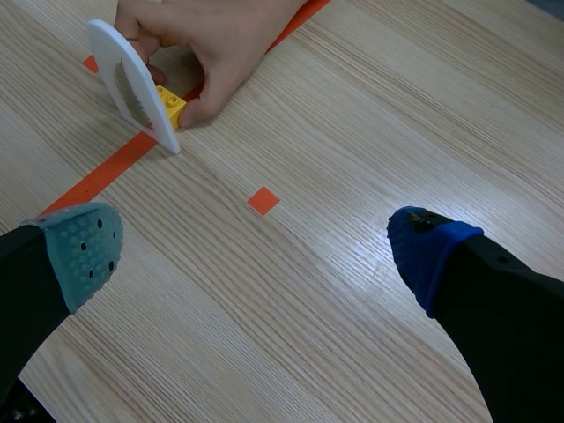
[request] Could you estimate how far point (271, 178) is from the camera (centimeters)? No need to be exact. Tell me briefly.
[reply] 30 cm or so.
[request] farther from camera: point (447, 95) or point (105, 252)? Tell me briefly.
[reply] Point (447, 95) is the more distant one.
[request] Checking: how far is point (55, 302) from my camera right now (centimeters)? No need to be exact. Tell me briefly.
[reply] It's roughly 9 cm from the lens.
